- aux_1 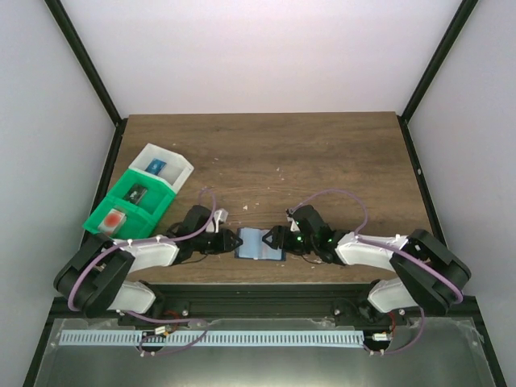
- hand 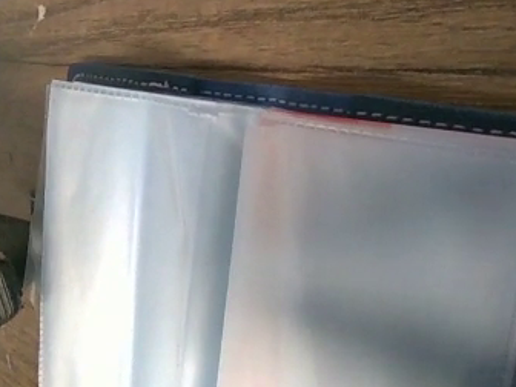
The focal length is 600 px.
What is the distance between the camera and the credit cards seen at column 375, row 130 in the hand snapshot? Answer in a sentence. I'd estimate 103mm.
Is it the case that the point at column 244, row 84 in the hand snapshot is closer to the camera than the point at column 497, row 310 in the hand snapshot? No
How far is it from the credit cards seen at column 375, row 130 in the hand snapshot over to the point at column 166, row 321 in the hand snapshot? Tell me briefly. About 69mm, straight-line.
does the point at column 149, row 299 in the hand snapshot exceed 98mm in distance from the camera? Yes
